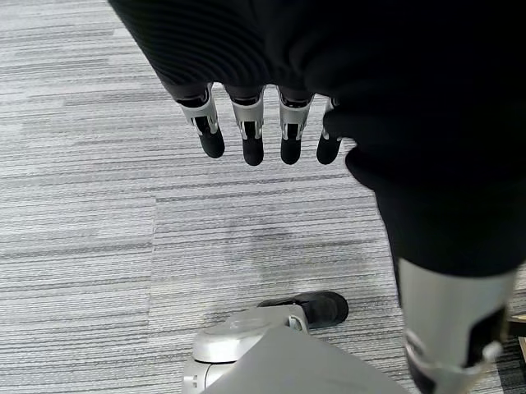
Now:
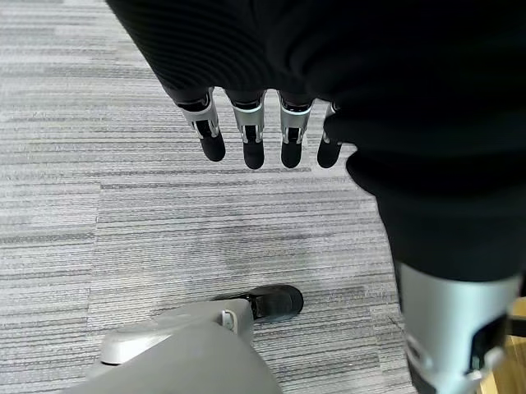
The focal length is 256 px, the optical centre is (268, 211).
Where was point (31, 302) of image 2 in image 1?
[99, 306]
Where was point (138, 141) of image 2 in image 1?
[186, 157]
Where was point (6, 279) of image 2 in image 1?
[78, 286]
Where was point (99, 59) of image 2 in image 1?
[148, 84]
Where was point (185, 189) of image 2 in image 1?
[230, 199]
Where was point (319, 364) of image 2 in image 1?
hidden
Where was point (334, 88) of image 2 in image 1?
on the gripper
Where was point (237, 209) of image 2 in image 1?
[279, 217]
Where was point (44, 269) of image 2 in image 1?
[110, 276]
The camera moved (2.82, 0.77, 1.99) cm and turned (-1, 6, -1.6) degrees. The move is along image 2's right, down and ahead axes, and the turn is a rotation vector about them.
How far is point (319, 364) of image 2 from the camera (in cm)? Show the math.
Same point in image 1: hidden, so can't triangulate
Estimated depth ≈ 46.3 cm
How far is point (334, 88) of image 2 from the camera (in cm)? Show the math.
Same point in image 1: it moves with the camera, so can't triangulate
Estimated depth ≈ 6.1 cm
